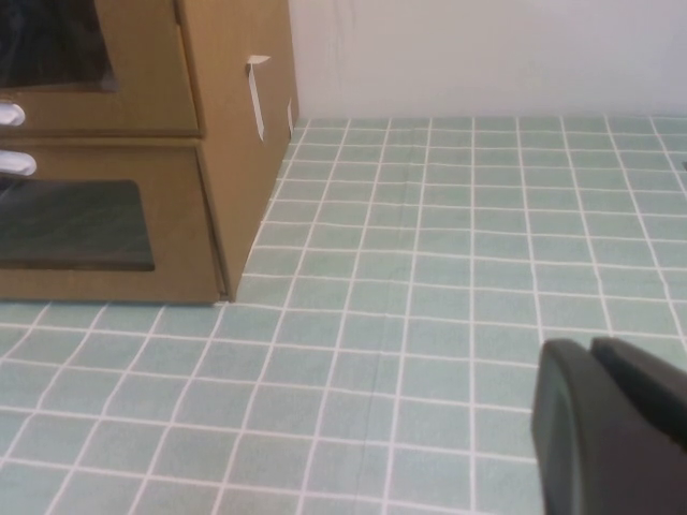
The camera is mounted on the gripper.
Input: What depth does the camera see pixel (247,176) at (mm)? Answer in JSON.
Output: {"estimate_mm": 554}
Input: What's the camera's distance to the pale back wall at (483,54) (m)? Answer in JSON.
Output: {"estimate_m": 0.736}
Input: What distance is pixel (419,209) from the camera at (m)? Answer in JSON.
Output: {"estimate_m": 0.618}
